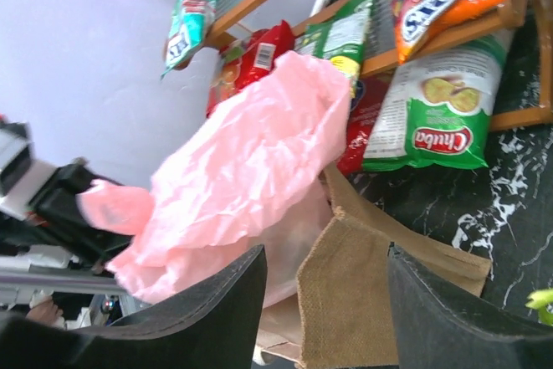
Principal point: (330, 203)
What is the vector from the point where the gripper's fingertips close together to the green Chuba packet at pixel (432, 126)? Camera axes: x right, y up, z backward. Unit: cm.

12.1, 10.9, -27.4

